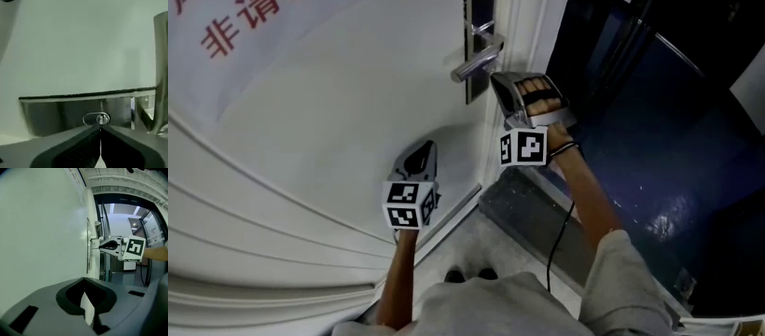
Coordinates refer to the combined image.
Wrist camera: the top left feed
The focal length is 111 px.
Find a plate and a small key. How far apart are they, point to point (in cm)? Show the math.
Plate: pixel (55, 112), depth ≈ 16.2 cm
Small key: pixel (98, 118), depth ≈ 15.8 cm
Offset across the image ≈ 6.7 cm
Depth offset = 16.2 − 15.8 = 0.4 cm
Total distance = √(offset across the image² + depth offset²) = √(6.7² + 0.4²) = 6.7 cm
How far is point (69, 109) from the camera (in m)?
0.160
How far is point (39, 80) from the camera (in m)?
0.166
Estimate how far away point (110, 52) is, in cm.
16.0
